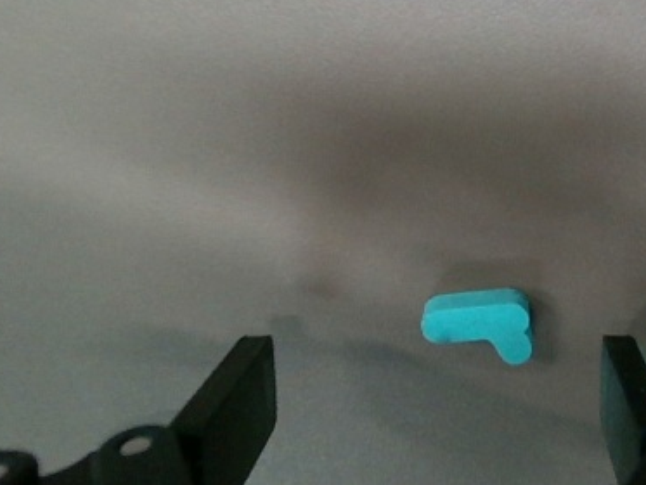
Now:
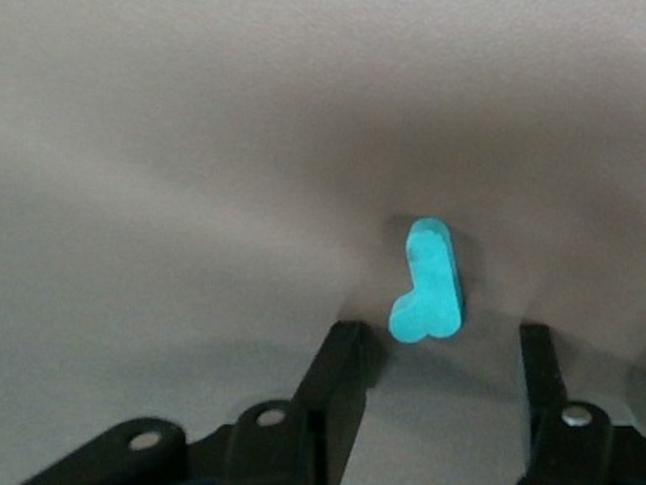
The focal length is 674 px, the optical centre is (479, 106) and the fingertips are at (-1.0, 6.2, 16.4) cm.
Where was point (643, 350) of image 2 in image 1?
[643, 305]
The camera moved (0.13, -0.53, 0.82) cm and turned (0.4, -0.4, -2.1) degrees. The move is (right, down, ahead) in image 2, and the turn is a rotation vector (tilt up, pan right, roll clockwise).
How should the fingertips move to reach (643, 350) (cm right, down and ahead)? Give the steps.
In image 1: (643, 305)
Lens distortion: small
Corrected for the turn = (643, 305) rotated by (-0.4, 0.4, 2.1) degrees = (641, 316)
Shift in y = 316 − 350 = -34 px
Pixels from centre = 316 − 106 = 210 px
Depth = (focal length × move down − pixels from centre × move ahead) / shift = (674 × (-0.53) − 210 × 0.82) / (-34) = (-357.22 − 172.2) / (-34) = -529.42 / (-34) = 15.6 cm
Right of the camera = (x − centre x) × depth / focal length = (643 − 479) × 15.6 / 674 = 3.8 cm
Down from the camera = (y − centre y) × depth / focal length = (350 − 106) × 15.6 / 674 = 5.6 cm
Offset = (right, down, depth) − fingertips = (3.8, 5.6, 15.6) − (-1.0, 6.2, 16.4) = (4.8, -0.6, -0.8) cm
Between the fingers? maybe
